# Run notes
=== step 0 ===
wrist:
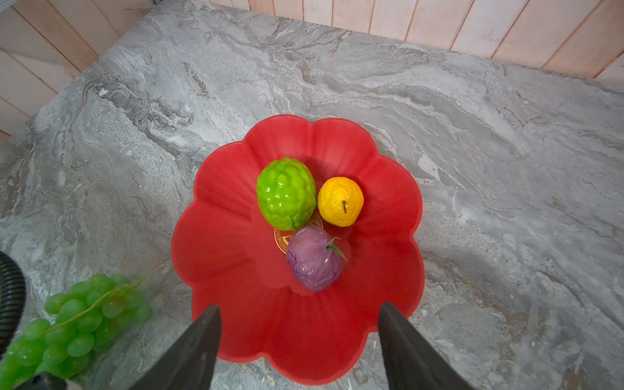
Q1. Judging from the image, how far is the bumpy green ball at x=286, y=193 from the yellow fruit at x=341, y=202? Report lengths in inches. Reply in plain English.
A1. The real-world distance between the bumpy green ball at x=286, y=193 and the yellow fruit at x=341, y=202 is approximately 2 in.

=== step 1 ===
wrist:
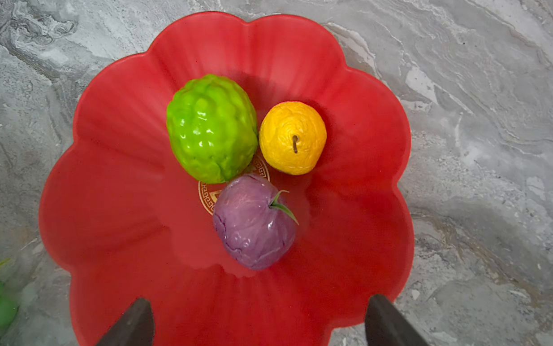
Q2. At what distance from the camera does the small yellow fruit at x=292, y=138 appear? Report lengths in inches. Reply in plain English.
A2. The estimated depth of the small yellow fruit at x=292, y=138 from the camera is 8 in.

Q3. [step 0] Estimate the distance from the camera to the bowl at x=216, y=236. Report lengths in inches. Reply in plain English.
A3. The camera sees the bowl at x=216, y=236 at a depth of 10 in.

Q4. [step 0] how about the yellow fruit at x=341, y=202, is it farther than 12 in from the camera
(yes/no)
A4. No.

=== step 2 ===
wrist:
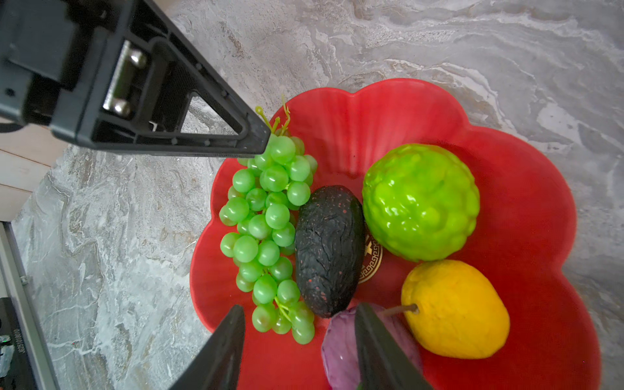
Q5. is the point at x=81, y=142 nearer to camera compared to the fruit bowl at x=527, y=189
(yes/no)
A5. Yes.

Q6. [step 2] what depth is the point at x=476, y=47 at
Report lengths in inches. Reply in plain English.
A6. From the lens, the point at x=476, y=47 is about 8 in away.

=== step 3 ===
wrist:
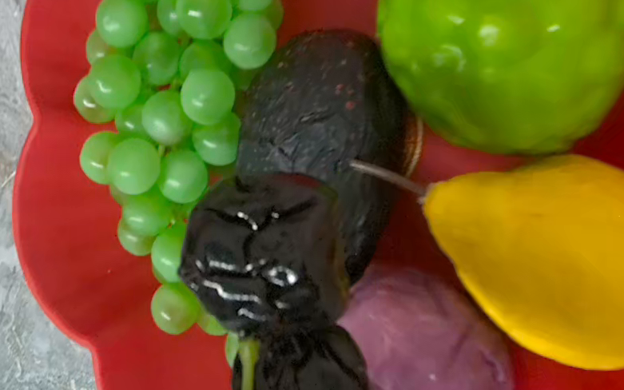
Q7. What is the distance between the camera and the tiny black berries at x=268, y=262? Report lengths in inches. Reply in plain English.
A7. The camera is separated from the tiny black berries at x=268, y=262 by 4 in.

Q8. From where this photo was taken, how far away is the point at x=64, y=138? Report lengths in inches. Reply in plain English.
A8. Seen from the camera, the point at x=64, y=138 lies at a depth of 8 in.

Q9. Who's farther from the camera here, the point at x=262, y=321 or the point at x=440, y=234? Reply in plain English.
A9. Checking the point at x=262, y=321 against the point at x=440, y=234, the farther from the camera turns out to be the point at x=440, y=234.

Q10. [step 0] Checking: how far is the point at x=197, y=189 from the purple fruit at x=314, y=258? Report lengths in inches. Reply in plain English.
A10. The Euclidean distance from the point at x=197, y=189 to the purple fruit at x=314, y=258 measures 6 in.

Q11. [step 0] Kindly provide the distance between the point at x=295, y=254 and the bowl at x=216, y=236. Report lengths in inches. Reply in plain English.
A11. The point at x=295, y=254 and the bowl at x=216, y=236 are 4 in apart.

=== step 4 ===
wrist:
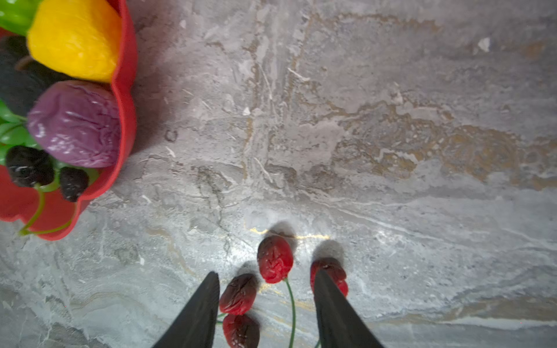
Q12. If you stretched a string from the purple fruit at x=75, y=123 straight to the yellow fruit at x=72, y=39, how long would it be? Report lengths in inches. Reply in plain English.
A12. The Euclidean distance from the purple fruit at x=75, y=123 to the yellow fruit at x=72, y=39 measures 2 in.

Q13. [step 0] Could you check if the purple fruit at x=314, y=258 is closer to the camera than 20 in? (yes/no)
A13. Yes.

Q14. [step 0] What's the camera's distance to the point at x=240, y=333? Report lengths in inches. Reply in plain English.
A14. The point at x=240, y=333 is at a depth of 8 in.

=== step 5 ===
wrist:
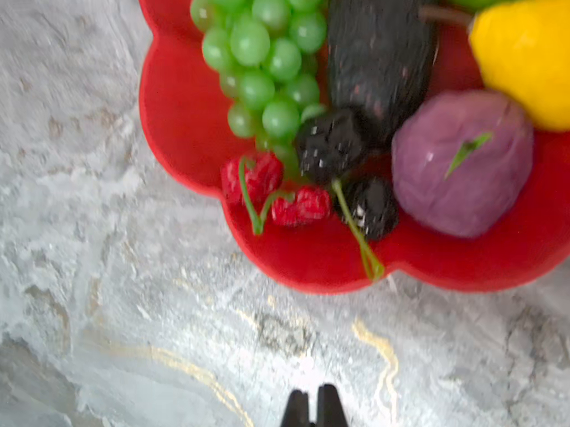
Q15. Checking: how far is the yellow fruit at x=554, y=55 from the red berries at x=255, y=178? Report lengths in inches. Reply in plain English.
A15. distance from the yellow fruit at x=554, y=55 to the red berries at x=255, y=178 is roughly 5 in

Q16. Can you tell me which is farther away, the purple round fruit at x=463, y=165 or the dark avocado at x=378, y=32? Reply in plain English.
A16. Comparing the purple round fruit at x=463, y=165 with the dark avocado at x=378, y=32, the object at greater depth is the dark avocado.

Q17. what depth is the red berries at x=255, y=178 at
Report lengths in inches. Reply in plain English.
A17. The range from the camera to the red berries at x=255, y=178 is 6 in.

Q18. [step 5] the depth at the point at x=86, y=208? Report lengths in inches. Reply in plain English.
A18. The camera depth at the point at x=86, y=208 is 10 in.

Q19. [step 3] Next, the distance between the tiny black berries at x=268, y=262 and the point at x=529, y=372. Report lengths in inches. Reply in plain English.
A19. The point at x=529, y=372 lies at a distance from the tiny black berries at x=268, y=262 of about 4 in.

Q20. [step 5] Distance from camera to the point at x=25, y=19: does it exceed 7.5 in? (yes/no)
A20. Yes.

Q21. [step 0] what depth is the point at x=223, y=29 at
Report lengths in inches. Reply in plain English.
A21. From where the picture was taken, the point at x=223, y=29 is about 18 in away.

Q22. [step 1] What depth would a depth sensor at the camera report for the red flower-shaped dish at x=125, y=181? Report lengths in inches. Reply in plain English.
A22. The range from the camera to the red flower-shaped dish at x=125, y=181 is 9 in.

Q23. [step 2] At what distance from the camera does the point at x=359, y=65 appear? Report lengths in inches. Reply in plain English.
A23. Looking through the camera, the point at x=359, y=65 is about 10 in away.

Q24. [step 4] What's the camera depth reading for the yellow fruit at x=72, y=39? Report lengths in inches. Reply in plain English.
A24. In camera coordinates, the yellow fruit at x=72, y=39 has a depth of 5 in.

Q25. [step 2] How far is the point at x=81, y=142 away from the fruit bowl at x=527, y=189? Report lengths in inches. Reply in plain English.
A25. The distance of the point at x=81, y=142 from the fruit bowl at x=527, y=189 is about 9 in.

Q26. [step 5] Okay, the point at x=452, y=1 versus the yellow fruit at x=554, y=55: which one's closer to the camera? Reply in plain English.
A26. Between the point at x=452, y=1 and the yellow fruit at x=554, y=55, the one that comes first in depth is the yellow fruit at x=554, y=55.

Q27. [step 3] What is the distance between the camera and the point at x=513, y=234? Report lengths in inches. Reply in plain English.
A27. Seen from the camera, the point at x=513, y=234 lies at a depth of 6 in.

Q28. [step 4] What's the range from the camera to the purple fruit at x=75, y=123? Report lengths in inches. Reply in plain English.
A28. Along the camera's viewing axis, the purple fruit at x=75, y=123 is 5 in out.

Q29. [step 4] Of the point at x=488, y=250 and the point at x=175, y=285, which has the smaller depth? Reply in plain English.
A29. Of the point at x=488, y=250 and the point at x=175, y=285, the lower depth value goes to the point at x=488, y=250.

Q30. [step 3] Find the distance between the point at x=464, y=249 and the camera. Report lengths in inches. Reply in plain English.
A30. The camera depth at the point at x=464, y=249 is 6 in.

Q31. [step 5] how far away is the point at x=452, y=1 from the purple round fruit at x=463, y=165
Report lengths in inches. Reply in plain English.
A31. The purple round fruit at x=463, y=165 and the point at x=452, y=1 are 3 in apart.

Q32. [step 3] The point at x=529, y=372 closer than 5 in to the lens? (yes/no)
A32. No.

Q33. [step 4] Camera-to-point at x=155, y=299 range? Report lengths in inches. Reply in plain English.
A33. The z-distance from the camera to the point at x=155, y=299 is 8 in.

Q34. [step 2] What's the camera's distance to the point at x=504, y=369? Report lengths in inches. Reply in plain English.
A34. From the lens, the point at x=504, y=369 is about 4 in away.

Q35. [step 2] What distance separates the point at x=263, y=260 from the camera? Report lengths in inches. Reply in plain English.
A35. The camera depth at the point at x=263, y=260 is 6 in.

